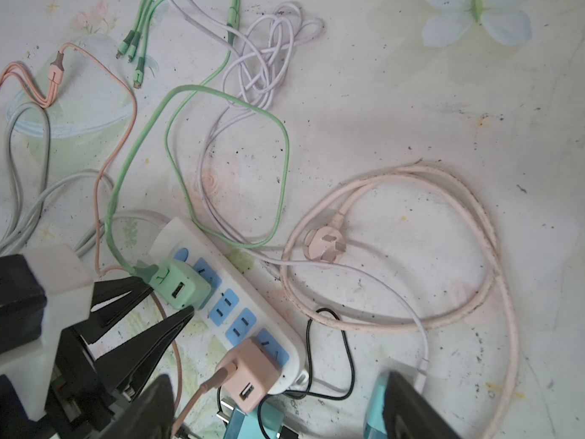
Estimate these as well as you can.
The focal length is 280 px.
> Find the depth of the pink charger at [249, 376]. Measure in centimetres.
21.1 cm
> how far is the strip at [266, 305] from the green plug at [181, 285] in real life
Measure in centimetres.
8.3 cm
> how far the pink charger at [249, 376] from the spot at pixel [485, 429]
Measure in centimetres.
18.5 cm
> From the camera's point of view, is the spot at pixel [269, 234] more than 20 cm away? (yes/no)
yes
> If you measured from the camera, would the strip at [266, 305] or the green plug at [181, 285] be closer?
the green plug
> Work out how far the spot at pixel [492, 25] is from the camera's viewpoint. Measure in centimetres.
27.1 cm
